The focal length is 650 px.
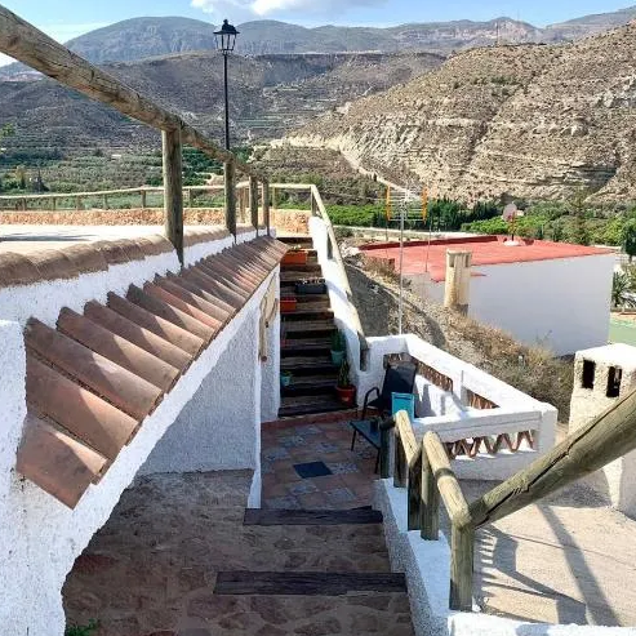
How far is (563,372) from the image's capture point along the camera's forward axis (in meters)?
12.1

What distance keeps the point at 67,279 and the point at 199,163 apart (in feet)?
122

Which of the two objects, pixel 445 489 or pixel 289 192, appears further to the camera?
pixel 289 192

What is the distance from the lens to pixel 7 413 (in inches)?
51.5

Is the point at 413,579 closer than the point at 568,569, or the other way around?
the point at 413,579

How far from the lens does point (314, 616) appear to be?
12.9ft

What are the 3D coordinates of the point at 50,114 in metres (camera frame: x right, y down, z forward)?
(-20.42, -15.58, 48.54)

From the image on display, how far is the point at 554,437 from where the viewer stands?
670 cm

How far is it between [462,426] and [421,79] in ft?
208

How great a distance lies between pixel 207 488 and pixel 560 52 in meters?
61.5

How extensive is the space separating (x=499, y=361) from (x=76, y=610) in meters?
9.87

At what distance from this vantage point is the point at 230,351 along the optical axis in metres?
5.75

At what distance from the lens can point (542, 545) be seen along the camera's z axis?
18.1ft

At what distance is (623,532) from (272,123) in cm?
7657

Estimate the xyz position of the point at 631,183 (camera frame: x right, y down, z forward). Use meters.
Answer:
(22.13, -9.50, 46.76)

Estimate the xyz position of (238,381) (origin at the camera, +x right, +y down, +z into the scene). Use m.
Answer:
(-0.71, 0.56, 5.77)

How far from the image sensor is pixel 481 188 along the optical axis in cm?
4930

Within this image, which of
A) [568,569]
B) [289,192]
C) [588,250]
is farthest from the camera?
[289,192]

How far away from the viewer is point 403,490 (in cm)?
489

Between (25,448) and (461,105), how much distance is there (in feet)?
193

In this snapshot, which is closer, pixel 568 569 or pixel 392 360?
pixel 568 569

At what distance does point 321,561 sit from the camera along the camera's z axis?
4675 millimetres

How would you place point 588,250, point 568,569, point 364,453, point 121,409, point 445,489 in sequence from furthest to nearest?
point 588,250 → point 364,453 → point 568,569 → point 445,489 → point 121,409
